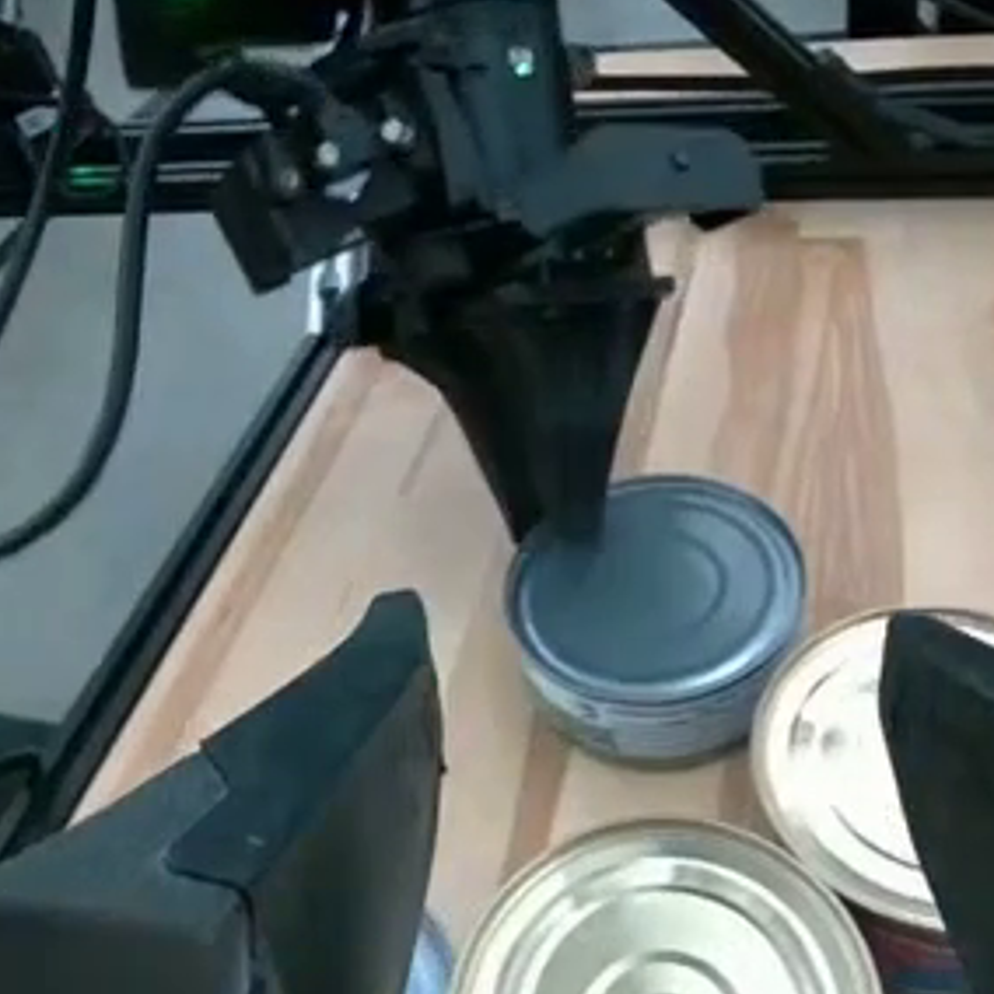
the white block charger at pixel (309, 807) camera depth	Not visible.
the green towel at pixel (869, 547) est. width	Not found.
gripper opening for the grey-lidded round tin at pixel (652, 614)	8.0 centimetres.
